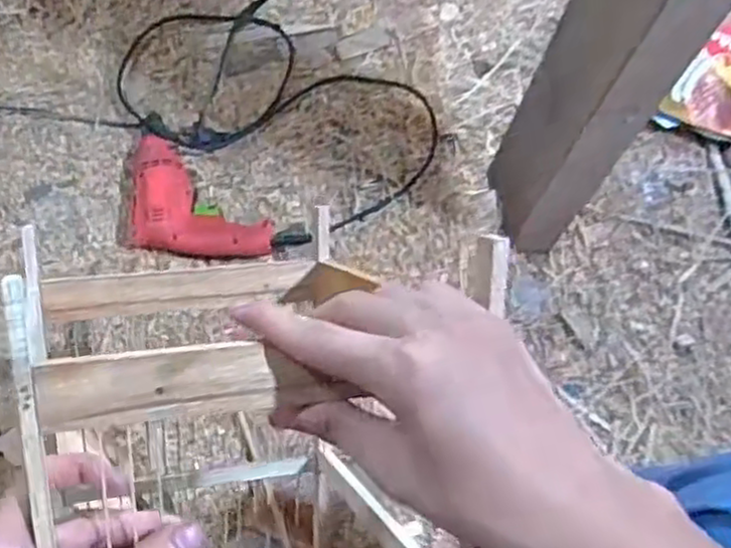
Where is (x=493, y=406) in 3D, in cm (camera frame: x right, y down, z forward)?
(4.2, 4.9, 27.9)

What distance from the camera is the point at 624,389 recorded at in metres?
0.944

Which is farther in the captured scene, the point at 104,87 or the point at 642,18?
the point at 104,87

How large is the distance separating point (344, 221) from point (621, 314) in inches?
13.57

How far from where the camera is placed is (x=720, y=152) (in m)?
1.125

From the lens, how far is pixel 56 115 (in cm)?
95.3

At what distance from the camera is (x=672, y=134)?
44.68 inches

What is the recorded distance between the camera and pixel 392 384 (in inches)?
10.86

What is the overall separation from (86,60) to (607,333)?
30.20 inches

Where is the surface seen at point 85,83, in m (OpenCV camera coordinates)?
(-0.393, -0.267, 0.985)

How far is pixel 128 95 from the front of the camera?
0.995 metres

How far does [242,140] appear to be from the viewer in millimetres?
996

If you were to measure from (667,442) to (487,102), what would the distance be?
0.484 metres

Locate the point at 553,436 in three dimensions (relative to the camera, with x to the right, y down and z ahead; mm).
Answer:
(64, 61, 286)

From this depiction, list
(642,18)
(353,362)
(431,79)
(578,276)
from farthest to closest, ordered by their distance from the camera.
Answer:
(431,79) → (578,276) → (642,18) → (353,362)

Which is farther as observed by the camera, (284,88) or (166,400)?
(284,88)

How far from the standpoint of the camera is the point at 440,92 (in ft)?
3.508

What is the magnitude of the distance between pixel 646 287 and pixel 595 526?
0.781 metres

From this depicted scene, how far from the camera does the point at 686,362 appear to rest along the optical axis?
3.191 ft

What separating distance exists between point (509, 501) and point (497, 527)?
0.012m

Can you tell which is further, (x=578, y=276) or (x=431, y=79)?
(x=431, y=79)

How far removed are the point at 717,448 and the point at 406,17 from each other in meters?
0.676

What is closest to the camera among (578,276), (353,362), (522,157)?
(353,362)
